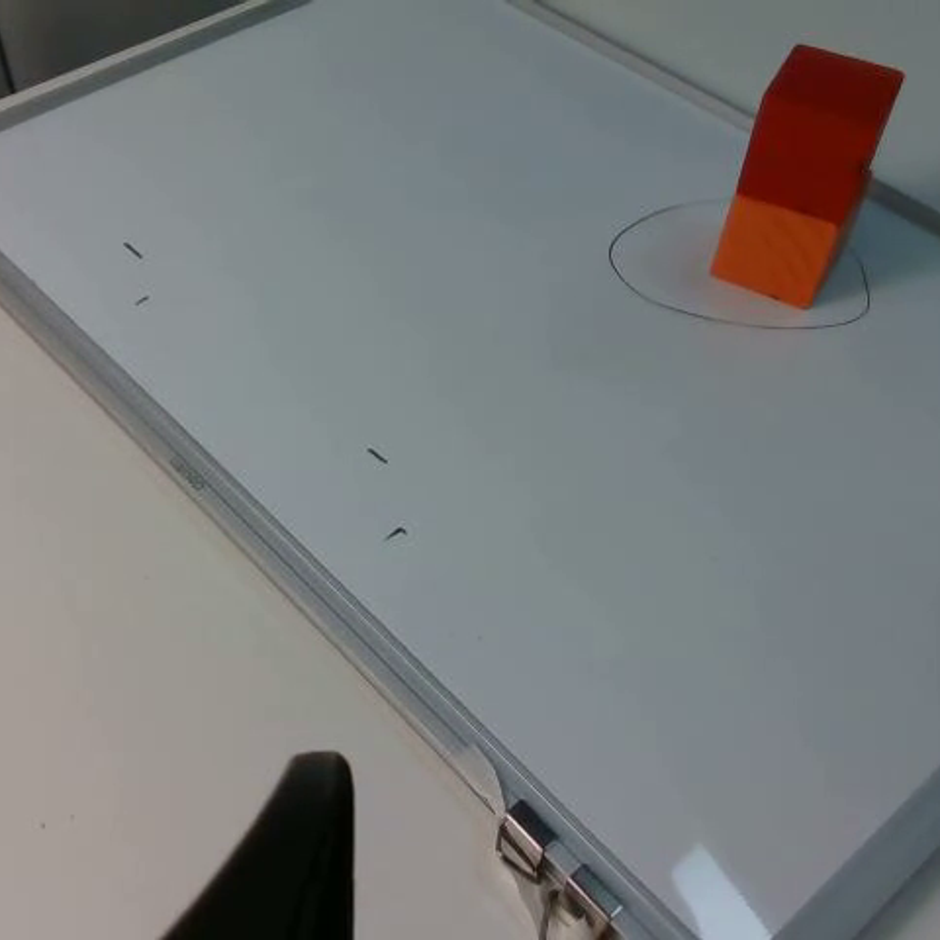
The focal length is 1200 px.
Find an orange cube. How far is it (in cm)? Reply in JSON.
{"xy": [782, 247], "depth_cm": 55.7}
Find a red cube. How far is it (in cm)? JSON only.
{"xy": [825, 122], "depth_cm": 50.7}
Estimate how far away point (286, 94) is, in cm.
70.1
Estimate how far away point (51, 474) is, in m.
0.519
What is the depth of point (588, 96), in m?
0.695
